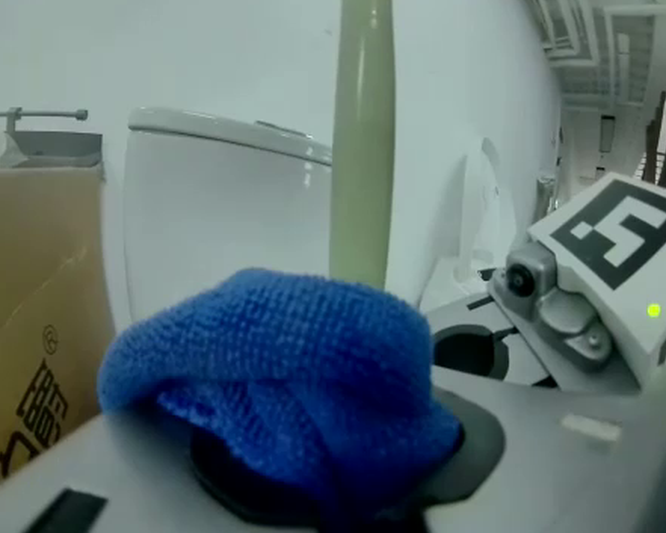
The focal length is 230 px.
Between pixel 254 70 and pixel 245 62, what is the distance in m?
0.024

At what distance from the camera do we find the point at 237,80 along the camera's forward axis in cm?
34.3

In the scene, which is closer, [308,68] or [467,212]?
[308,68]

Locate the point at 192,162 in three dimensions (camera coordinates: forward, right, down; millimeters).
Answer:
(203, -149, -108)

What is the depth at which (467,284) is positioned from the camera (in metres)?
0.684

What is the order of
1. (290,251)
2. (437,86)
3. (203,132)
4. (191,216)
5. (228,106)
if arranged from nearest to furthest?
(203,132) → (191,216) → (290,251) → (228,106) → (437,86)

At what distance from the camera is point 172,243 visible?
0.224 m

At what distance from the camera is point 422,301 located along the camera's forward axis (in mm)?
871

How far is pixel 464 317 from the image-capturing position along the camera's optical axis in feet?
0.420

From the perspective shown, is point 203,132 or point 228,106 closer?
point 203,132

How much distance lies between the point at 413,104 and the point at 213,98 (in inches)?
21.77

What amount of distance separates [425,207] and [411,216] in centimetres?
7.5

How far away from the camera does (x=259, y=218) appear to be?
0.265 m

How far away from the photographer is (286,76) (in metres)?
0.383

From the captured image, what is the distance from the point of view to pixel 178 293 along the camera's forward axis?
0.246m

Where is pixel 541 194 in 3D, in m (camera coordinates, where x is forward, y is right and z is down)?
(1.597, 1.930, -0.627)

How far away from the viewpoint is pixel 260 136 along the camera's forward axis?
227 millimetres

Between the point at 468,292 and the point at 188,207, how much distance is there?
0.758 m

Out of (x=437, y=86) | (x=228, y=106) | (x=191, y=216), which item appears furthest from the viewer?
(x=437, y=86)

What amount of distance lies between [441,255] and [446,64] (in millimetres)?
740

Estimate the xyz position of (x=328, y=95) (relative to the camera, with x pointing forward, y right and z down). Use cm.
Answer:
(44.4, -1.1, -39.5)

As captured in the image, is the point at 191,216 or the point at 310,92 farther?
the point at 310,92

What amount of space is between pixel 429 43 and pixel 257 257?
2.868 ft
